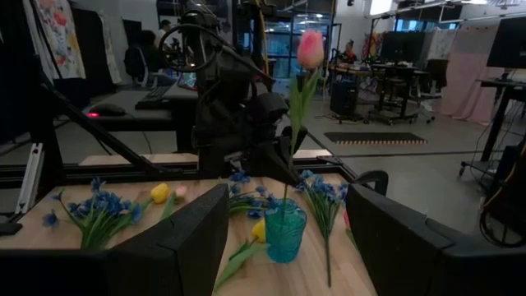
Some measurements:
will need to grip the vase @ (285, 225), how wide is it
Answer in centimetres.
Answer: I'd put it at 5.9 cm.
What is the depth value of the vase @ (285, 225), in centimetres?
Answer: It's 41.0 cm away.
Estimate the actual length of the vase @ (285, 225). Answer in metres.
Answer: Around 0.098 m, longest side.
